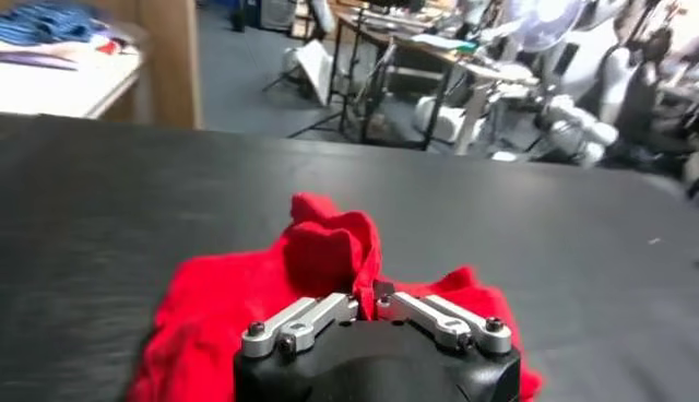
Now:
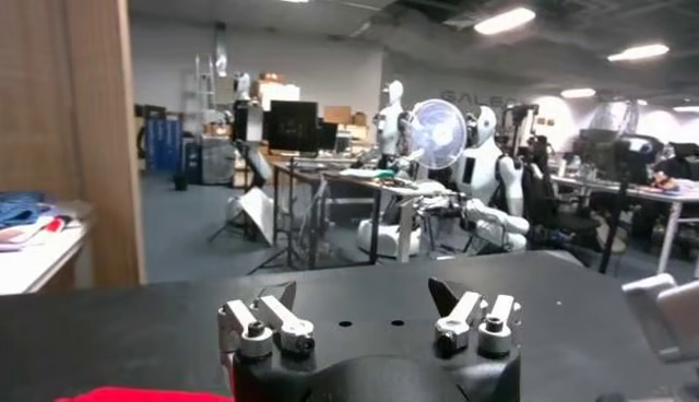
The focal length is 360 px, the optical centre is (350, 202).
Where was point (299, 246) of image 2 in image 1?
[354, 113]
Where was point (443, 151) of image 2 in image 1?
[545, 29]
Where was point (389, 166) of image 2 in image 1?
[469, 39]
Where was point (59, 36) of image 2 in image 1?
out of view
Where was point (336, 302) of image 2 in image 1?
[401, 188]
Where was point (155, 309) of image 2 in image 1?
[210, 160]
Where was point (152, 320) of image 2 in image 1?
[207, 172]
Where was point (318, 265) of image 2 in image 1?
[369, 137]
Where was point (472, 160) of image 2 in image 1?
[575, 46]
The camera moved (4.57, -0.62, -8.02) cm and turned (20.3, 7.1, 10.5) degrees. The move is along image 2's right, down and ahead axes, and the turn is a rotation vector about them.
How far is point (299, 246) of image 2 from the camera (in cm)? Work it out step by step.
In image 1: (354, 113)
Lens distortion: small
With the camera's turn undone = (354, 113) rotated by (-20.3, -7.1, -10.5) degrees = (305, 247)
Disparity in x = 305 - 299 = 6 px, too small to triangulate
Depth ≈ 283.3 cm
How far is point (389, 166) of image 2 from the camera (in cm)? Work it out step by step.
In image 1: (469, 39)
Lens distortion: small
With the camera's turn undone = (469, 39) rotated by (-20.3, -7.1, -10.5) degrees = (396, 166)
Disparity in x = 396 - 389 = 7 px, too small to triangulate
Depth ≈ 305.7 cm
